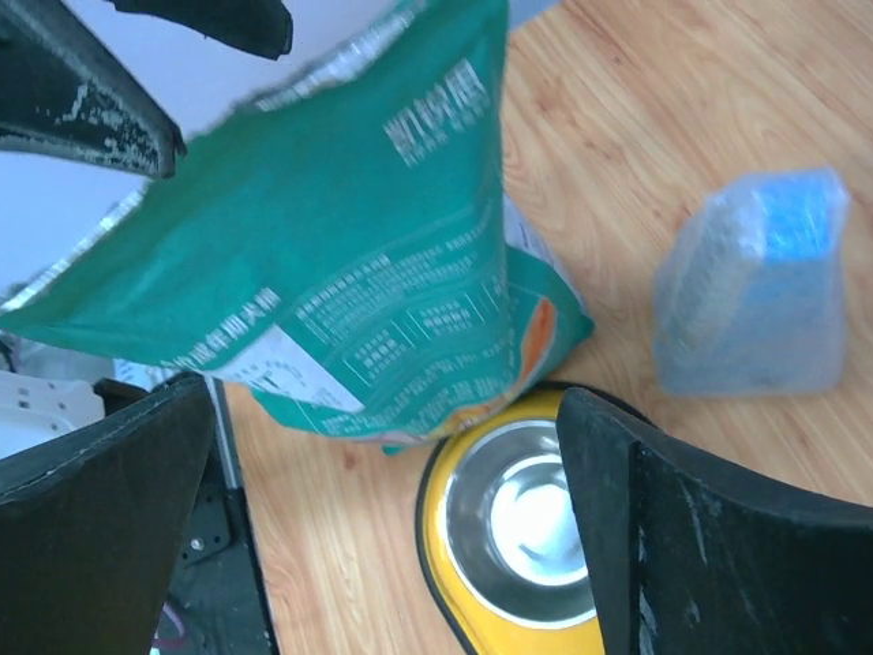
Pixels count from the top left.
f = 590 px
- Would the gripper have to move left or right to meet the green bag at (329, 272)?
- My answer: left.
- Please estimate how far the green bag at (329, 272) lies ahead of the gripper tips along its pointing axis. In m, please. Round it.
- About 0.09 m along the axis.
